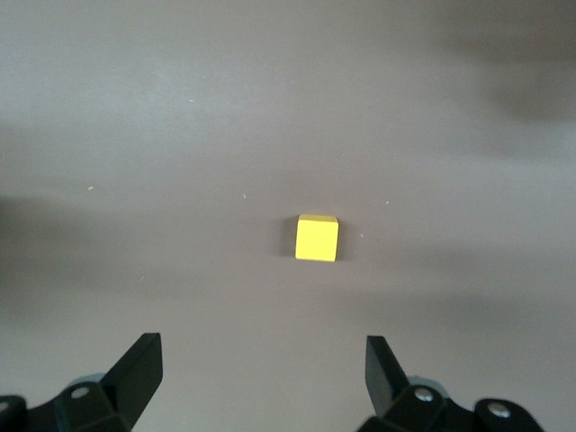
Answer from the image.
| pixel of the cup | cup not found |
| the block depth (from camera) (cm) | 41.9 |
